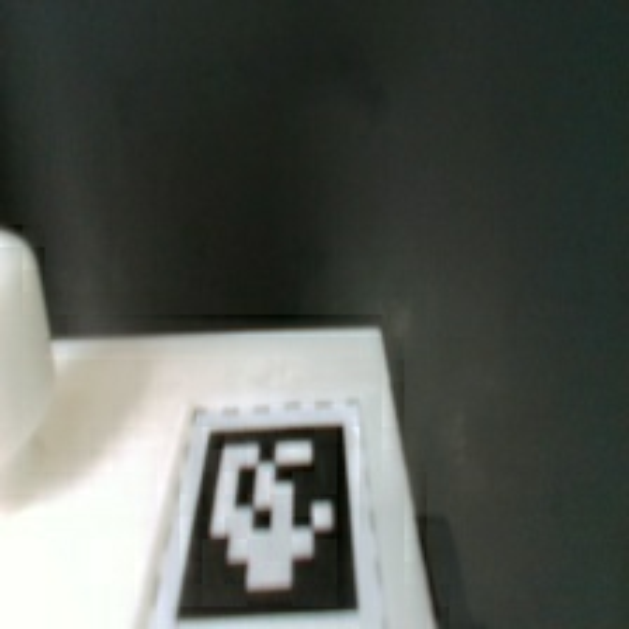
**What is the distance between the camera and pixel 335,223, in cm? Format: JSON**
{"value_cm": 12.9}

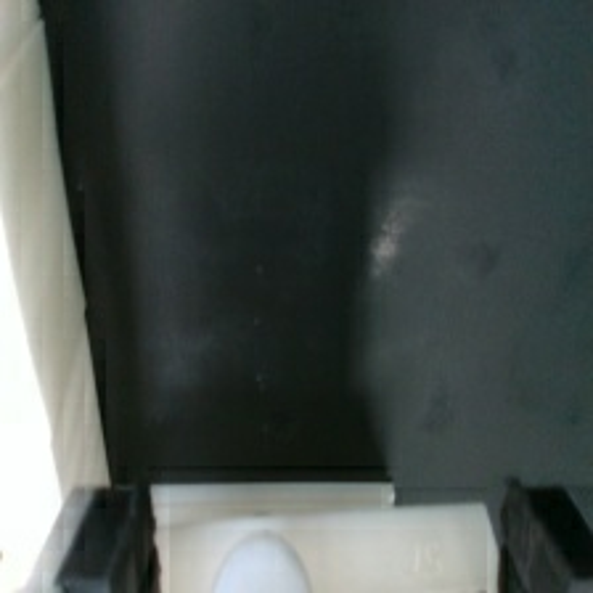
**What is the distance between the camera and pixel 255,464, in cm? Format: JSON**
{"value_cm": 16.7}

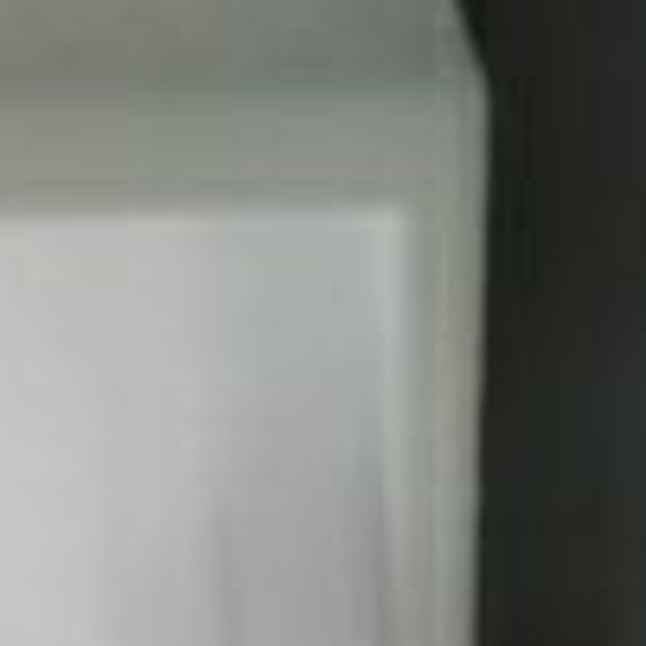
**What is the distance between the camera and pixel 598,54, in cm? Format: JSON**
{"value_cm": 18.2}

